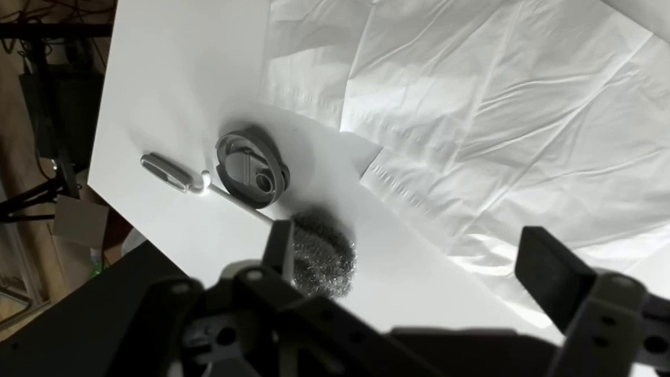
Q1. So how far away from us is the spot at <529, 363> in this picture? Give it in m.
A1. About 0.087 m from the camera.

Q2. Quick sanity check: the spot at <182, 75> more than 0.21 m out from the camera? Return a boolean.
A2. true

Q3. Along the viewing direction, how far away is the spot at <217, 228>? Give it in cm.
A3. 50.7 cm or so.

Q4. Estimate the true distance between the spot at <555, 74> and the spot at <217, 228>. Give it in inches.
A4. Somewhere around 15.2 in.

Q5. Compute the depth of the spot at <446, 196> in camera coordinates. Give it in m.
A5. Around 0.361 m.

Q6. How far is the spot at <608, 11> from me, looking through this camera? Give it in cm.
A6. About 27.2 cm from the camera.

